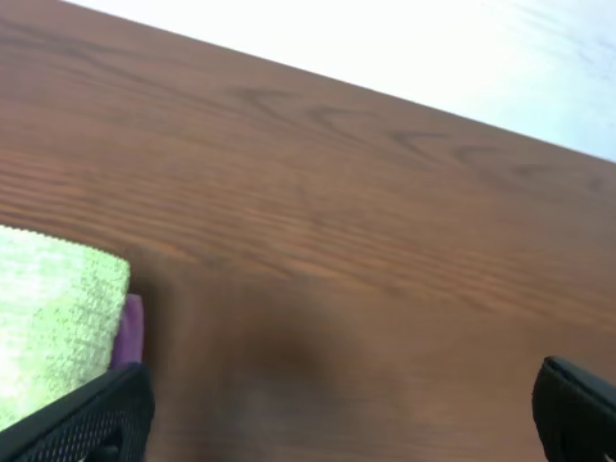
### Tell me: the spot at x=398, y=231 or the spot at x=508, y=213, which is nearer the camera?
the spot at x=398, y=231

### Estimate the distance that separates the spot at x=508, y=213 and the spot at x=112, y=140. Spell it out.
forty-five centimetres

### Depth of the spot at x=542, y=327 from the viewer? Spell it out.
thirty-nine centimetres

### Where along the depth axis is the spot at x=492, y=39, counting from the camera? Spell it out.
fifty-seven centimetres

